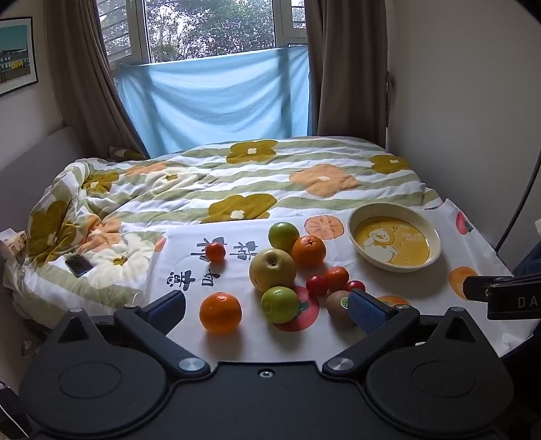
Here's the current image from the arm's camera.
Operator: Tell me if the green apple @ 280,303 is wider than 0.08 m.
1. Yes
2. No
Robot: 2
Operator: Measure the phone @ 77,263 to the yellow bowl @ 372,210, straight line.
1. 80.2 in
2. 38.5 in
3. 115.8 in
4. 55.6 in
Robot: 2
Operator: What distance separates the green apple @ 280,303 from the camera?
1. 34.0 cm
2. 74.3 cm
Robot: 1
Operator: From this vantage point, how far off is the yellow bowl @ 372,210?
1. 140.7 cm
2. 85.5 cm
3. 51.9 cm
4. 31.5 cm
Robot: 3
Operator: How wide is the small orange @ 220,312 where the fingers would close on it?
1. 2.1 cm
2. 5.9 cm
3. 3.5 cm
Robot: 2
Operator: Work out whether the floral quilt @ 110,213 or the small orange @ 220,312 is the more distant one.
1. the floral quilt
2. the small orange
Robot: 1
